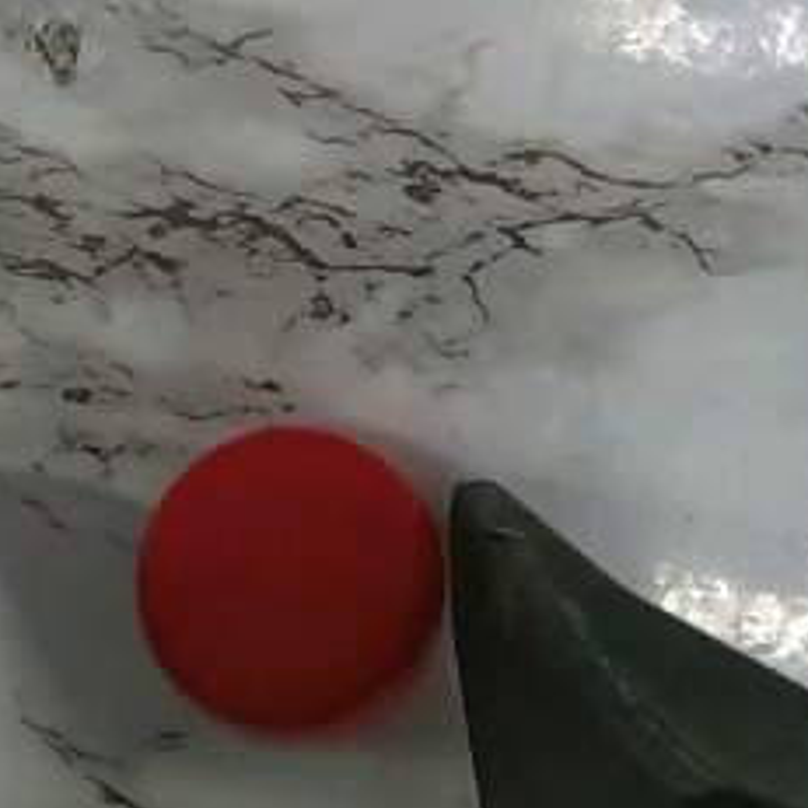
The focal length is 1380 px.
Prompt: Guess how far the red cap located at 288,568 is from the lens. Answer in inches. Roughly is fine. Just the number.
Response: 6

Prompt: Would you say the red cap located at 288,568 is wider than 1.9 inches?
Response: no

